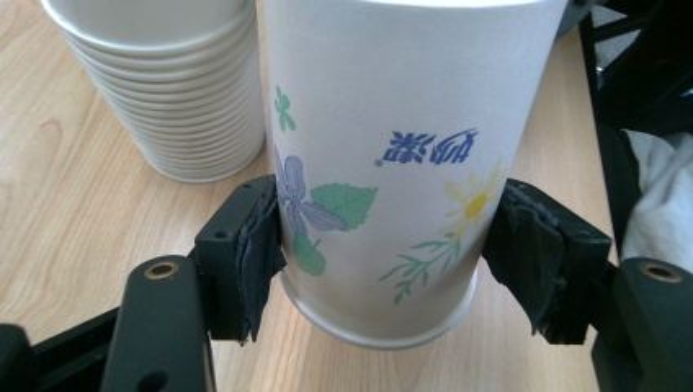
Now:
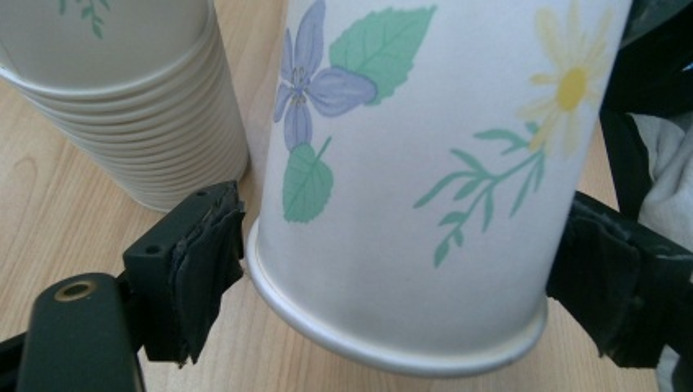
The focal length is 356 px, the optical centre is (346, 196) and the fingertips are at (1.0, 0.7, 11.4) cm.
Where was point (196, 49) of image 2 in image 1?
[233, 25]
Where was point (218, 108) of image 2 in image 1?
[244, 83]
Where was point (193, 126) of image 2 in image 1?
[220, 96]
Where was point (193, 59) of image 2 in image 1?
[229, 33]
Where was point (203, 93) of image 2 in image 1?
[233, 67]
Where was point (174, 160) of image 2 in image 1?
[197, 128]
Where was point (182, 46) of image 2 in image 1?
[220, 20]
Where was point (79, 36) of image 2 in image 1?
out of view
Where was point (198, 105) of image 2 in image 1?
[227, 77]
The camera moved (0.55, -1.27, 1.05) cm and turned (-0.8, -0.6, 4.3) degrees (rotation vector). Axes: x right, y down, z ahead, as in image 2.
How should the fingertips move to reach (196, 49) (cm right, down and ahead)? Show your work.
Match in image 1: (233, 25)
Lens distortion: small
Corrected for the turn = (233, 25) rotated by (0.8, 0.6, -4.3) degrees = (224, 28)
Parallax in x = 224 - 196 = 28 px
Pixels from centre = 224 - 346 = -122 px
Depth = (focal length * move right - pixels from centre * move ahead) / parallax = (356 * 0.55 - (-122) * 1.05) / 28 = (195.8 - (-128.1)) / 28 = 323.9 / 28 = 11.6 cm
Right of the camera = (x - centre x) * depth / focal length = (196 - 346) * 11.6 / 356 = -4.9 cm
Down from the camera = (y - centre y) * depth / focal length = (49 - 196) * 11.6 / 356 = -4.8 cm
Offset = (right, down, depth) - fingertips = (-4.9, -4.8, 11.6) - (1.0, 0.7, 11.4) = (-5.9, -5.5, 0.2) cm
Between the fingers? no
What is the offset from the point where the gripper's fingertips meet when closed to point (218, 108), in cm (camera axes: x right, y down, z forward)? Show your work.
Match in image 1: (244, 83)
Lens distortion: small
Corrected for the turn = (244, 83) rotated by (0.8, 0.6, -4.3) degrees = (239, 86)
Parallax in y = 86 - 108 = -22 px
Pixels from centre = 86 - 196 = -110 px
Depth = (focal length * move down - pixels from centre * move ahead) / parallax = (356 * (-1.27) - (-110) * 1.05) / (-22) = (-452.12 - (-115.5)) / (-22) = -336.62 / (-22) = 15.3 cm
Right of the camera = (x - centre x) * depth / focal length = (218 - 346) * 15.3 / 356 = -5.5 cm
Down from the camera = (y - centre y) * depth / focal length = (108 - 196) * 15.3 / 356 = -3.8 cm
Offset = (right, down, depth) - fingertips = (-5.5, -3.8, 15.3) - (1.0, 0.7, 11.4) = (-6.5, -4.5, 3.9) cm
Between the fingers? no
